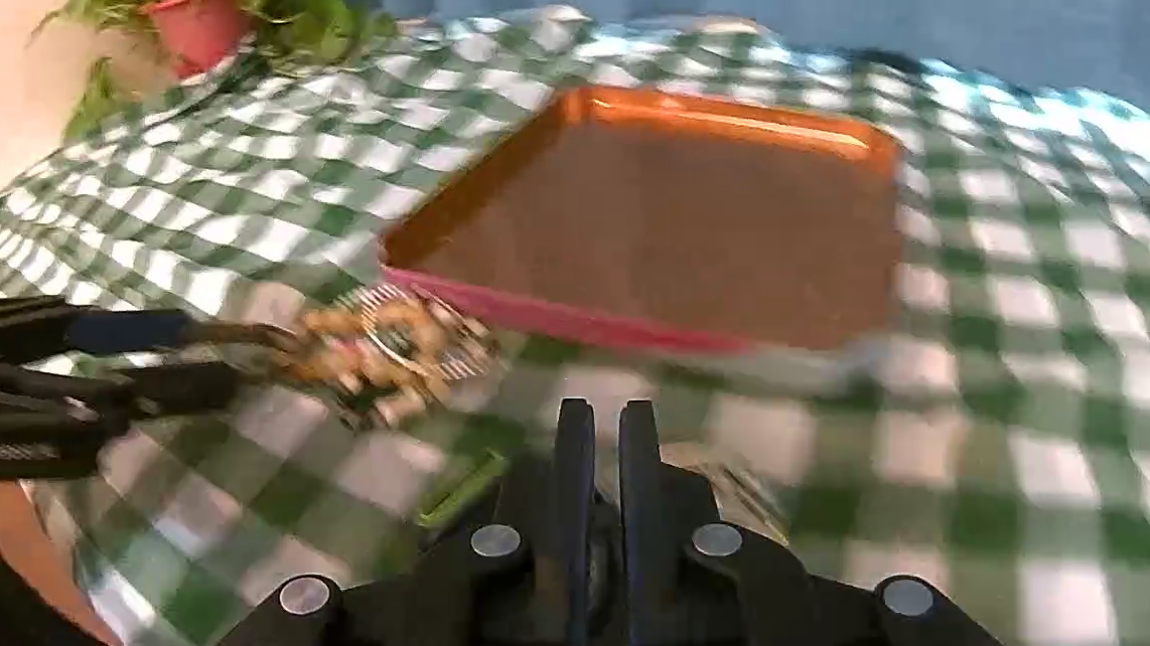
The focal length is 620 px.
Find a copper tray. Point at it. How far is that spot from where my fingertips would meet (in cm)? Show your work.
Where the fingertips would meet: pixel (614, 429), depth ≈ 12.9 cm
Copper tray: pixel (636, 216), depth ≈ 34.5 cm
Ahead = object depth − fingertip depth = 34.5 − 12.9 = 21.6 cm
Right of the fingertips ≈ 1.4 cm
Down from the fingertips ≈ -6.0 cm
Straight-line distance = √(ahead² + right² + down²) = √(21.6² + 1.4² + (-6.0)²) = 22.5 cm
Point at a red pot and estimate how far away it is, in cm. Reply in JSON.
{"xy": [199, 26], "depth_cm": 58.3}
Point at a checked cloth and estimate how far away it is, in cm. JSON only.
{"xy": [1128, 421], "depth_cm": 18.1}
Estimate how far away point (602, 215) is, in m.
0.35
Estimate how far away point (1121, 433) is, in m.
0.18
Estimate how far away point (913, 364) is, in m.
0.23
